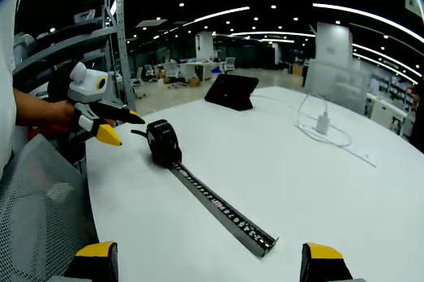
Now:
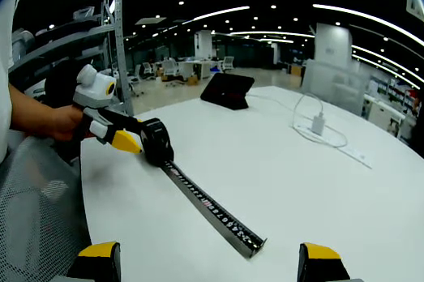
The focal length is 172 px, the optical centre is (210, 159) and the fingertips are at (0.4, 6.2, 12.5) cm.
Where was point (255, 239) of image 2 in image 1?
[266, 239]
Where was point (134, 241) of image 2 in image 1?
[140, 242]
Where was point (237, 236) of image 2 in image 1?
[249, 235]
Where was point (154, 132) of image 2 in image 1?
[162, 133]
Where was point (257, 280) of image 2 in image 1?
[265, 280]
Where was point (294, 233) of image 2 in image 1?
[304, 232]
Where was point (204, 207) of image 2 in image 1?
[215, 208]
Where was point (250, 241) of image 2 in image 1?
[262, 241]
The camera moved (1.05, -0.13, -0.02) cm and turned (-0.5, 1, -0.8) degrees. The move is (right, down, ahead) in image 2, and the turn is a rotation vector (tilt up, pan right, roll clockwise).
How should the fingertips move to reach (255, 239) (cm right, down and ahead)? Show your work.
Match in image 1: (266, 239)
Lens distortion: too large to triangulate
Estimated depth ≈ 19.1 cm
Right of the camera ≈ 5.6 cm
Down from the camera ≈ 9.9 cm
From the fingertips = (right, down, depth) - fingertips = (5.6, 9.9, 19.1) - (0.4, 6.2, 12.5) = (5.2, 3.7, 6.6) cm
Between the fingers? no
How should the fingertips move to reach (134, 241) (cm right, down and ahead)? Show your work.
Match in image 1: (140, 242)
Lens distortion: too large to triangulate
Estimated depth ≈ 19.8 cm
Right of the camera ≈ -10.3 cm
Down from the camera ≈ 11.2 cm
From the fingertips = (right, down, depth) - fingertips = (-10.3, 11.2, 19.8) - (0.4, 6.2, 12.5) = (-10.7, 5.0, 7.3) cm
Between the fingers? no
